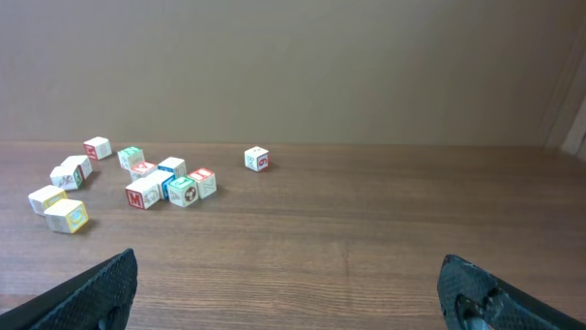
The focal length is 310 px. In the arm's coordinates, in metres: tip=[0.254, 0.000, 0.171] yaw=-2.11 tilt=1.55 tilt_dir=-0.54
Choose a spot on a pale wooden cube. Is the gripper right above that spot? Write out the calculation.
Pale wooden cube: pixel (66, 215)
Spot straight below the gripper: below the picture
Error right in the picture: about -0.266 m
Error up in the picture: about 0.234 m
Picture right, in the arm's axes = (cos(yaw), sin(yaw)) = (cos(-2.11), sin(-2.11)) = (-0.513, -0.858)
Picture up, in the arm's axes = (-sin(yaw), cos(yaw)) = (0.858, -0.513)
Move = error right * picture right + error up * picture up = -0.266 * (-0.513, -0.858) + 0.234 * (0.858, -0.513) = (0.337, 0.108) m
Target = tip + move = (0.254, 0.000) + (0.337, 0.108) = (0.591, 0.108) m
Distance to move = sqrt(0.337^2 + 0.108^2) = 0.354 m
Lined up (within 0.02 m)? 0.354 >= 0.02, so no
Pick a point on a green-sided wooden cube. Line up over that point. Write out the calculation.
Green-sided wooden cube: pixel (182, 186)
Spot straight below the gripper: below the picture
Error right in the picture: about -0.144 m
Error up in the picture: about 0.297 m
Picture right, in the arm's axes = (cos(yaw), sin(yaw)) = (cos(-2.11), sin(-2.11)) = (-0.513, -0.858)
Picture up, in the arm's axes = (-sin(yaw), cos(yaw)) = (0.858, -0.513)
Move = error right * picture right + error up * picture up = -0.144 * (-0.513, -0.858) + 0.297 * (0.858, -0.513) = (0.329, -0.029) m
Target = tip + move = (0.254, 0.000) + (0.329, -0.029) = (0.583, -0.029) m
Distance to move = sqrt(0.329^2 + (-0.029)^2) = 0.330 m
Lined up to begin with (within 0.02 m)? 0.330 >= 0.02, so no
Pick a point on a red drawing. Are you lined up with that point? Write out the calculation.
Red drawing: pixel (134, 197)
Spot straight below the gripper: below the picture
Error right in the picture: about -0.209 m
Error up in the picture: about 0.289 m
Picture right, in the arm's axes = (cos(yaw), sin(yaw)) = (cos(-2.11), sin(-2.11)) = (-0.513, -0.858)
Picture up, in the arm's axes = (-sin(yaw), cos(yaw)) = (0.858, -0.513)
Move = error right * picture right + error up * picture up = -0.209 * (-0.513, -0.858) + 0.289 * (0.858, -0.513) = (0.355, 0.031) m
Target = tip + move = (0.254, 0.000) + (0.355, 0.031) = (0.609, 0.031) m
Distance to move = sqrt(0.355^2 + 0.031^2) = 0.356 m
Lined up (within 0.02 m)? 0.356 >= 0.02, so no
